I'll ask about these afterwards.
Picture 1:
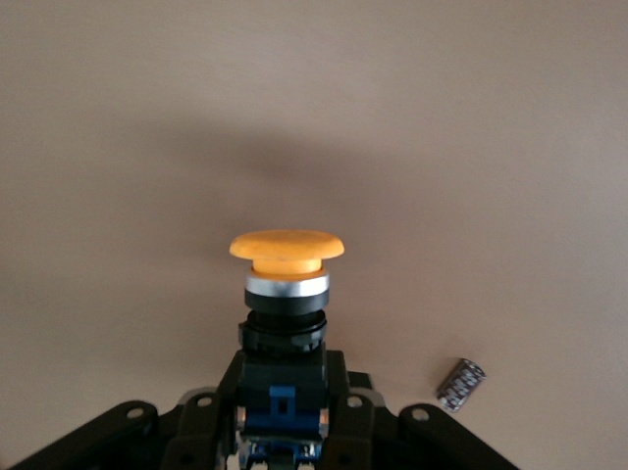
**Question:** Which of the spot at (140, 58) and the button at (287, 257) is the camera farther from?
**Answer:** The spot at (140, 58).

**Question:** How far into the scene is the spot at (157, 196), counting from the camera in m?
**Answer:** ~0.373 meters.

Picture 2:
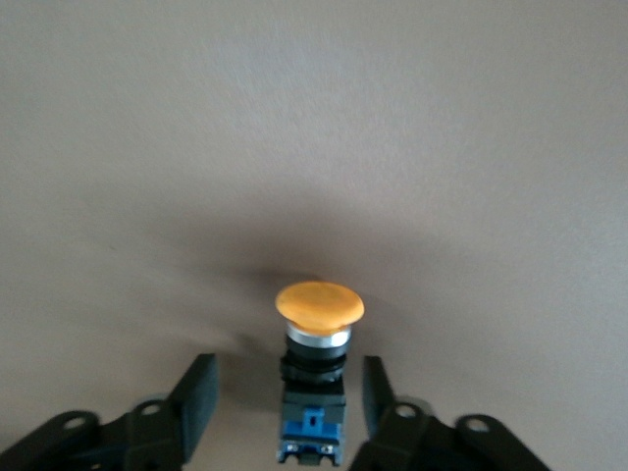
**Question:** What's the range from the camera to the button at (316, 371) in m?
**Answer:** ~0.169 meters.

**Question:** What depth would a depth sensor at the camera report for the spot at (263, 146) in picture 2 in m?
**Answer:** ~0.180 meters.

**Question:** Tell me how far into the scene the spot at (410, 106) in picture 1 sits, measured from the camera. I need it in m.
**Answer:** ~0.365 meters.

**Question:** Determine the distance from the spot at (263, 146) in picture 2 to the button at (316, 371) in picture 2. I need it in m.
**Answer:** ~0.107 meters.

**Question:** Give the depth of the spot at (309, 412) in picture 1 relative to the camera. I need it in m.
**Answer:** ~0.126 meters.

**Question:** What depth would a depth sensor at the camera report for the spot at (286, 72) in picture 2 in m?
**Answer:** ~0.175 meters.

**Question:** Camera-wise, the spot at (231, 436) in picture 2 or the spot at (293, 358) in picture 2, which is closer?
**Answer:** The spot at (293, 358) in picture 2.

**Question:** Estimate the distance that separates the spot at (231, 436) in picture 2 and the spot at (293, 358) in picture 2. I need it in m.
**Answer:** ~0.072 meters.

